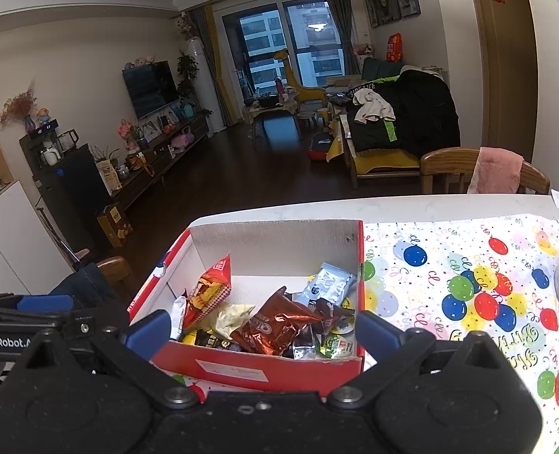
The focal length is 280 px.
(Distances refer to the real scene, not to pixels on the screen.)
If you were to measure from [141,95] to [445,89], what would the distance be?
338.9 centimetres

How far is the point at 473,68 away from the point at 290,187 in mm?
1806

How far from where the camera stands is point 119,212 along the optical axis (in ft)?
7.134

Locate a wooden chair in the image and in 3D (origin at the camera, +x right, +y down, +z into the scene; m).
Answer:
[443, 166], at (0.489, -0.188, 0.738)

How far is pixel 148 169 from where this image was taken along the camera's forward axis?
2.806 metres

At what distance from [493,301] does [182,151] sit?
3754 millimetres

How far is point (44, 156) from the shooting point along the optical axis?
160.9 cm

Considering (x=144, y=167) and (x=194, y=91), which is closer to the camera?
(x=144, y=167)

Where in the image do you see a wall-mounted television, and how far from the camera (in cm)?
(150, 87), 327.7 cm

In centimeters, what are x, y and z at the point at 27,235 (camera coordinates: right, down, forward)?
(-167.7, 2.3, 134.7)

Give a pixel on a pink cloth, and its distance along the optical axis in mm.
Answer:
(494, 175), 670 mm

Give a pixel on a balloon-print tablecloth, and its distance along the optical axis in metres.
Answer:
[462,292], 0.363 metres

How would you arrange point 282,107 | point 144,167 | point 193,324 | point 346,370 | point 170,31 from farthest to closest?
1. point 170,31
2. point 282,107
3. point 144,167
4. point 193,324
5. point 346,370

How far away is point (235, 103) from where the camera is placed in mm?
4615

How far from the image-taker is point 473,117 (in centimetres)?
169.2

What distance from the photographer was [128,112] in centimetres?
291.3

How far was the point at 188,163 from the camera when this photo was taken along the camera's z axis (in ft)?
11.679

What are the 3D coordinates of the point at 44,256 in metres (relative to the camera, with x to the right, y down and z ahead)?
(-1.629, 0.174, 1.478)

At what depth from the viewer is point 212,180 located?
2.851m

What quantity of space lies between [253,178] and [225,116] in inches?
99.79

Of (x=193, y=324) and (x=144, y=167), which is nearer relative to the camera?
(x=193, y=324)
